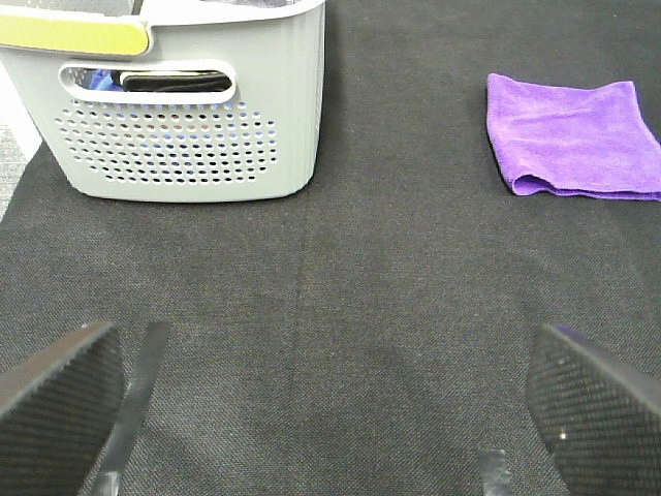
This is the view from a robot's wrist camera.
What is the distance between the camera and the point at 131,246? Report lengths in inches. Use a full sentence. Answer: The point at 131,246 lies at roughly 17.5 in from the camera.
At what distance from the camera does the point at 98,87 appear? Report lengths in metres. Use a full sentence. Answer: The z-distance from the camera to the point at 98,87 is 0.418 m.
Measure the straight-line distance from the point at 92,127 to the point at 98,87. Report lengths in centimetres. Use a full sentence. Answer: Taking depth into account, the point at 92,127 and the point at 98,87 are 4.1 cm apart.
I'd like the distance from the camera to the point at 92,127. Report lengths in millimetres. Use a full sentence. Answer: Relative to the camera, the point at 92,127 sits at a depth of 400 mm.
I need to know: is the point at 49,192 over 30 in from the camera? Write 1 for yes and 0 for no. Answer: 0
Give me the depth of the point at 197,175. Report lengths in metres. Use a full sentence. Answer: The point at 197,175 is at a depth of 0.436 m.
